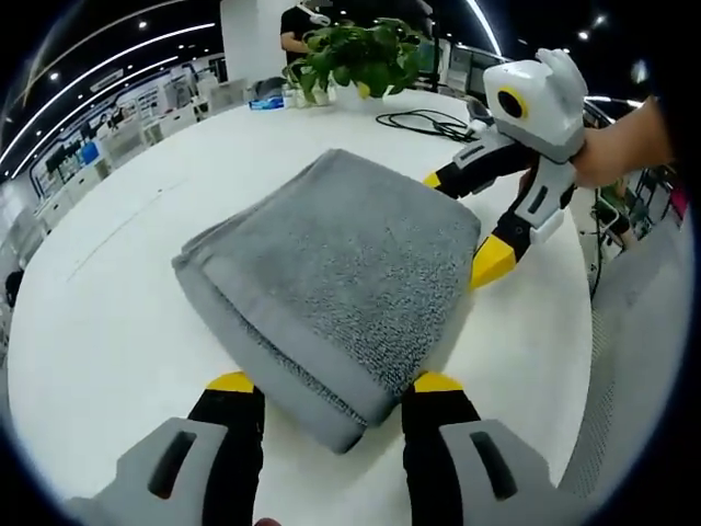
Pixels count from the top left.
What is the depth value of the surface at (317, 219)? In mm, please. approx. 158 millimetres
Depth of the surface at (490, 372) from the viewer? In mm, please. approx. 118 millimetres
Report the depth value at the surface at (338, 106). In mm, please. approx. 589 millimetres
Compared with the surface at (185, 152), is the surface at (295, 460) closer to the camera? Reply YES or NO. YES
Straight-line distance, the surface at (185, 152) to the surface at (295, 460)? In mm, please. approx. 601 millimetres
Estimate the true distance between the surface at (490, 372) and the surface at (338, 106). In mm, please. approx. 739 millimetres
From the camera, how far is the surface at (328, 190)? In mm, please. approx. 178 millimetres
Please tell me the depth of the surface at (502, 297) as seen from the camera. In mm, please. approx. 155 millimetres
